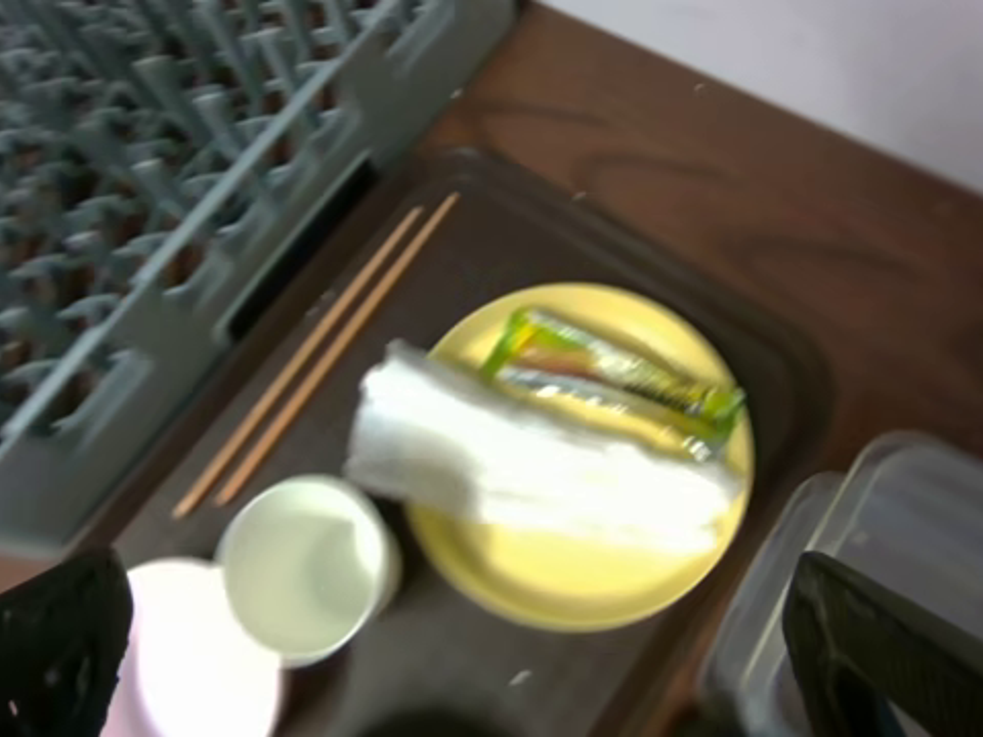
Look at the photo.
(1) am i left of the cup at pixel x=306, y=549
Solution: no
(2) How much approach distance remains between the fingertips and the white napkin at pixel x=465, y=451, in inches?
Solution: about 9.3 inches
(3) Exercise: find the lateral displacement from the fingertips to the white napkin at pixel x=465, y=451. Give it in inches.
Solution: right by 0.3 inches
(4) I want to point straight at the dark brown serving tray at pixel x=439, y=656. In my camera view, up or down?
Solution: down
(5) What advance is still needed to bring the fingertips level with the dark brown serving tray at pixel x=439, y=656, in inches?
Solution: about 7.2 inches
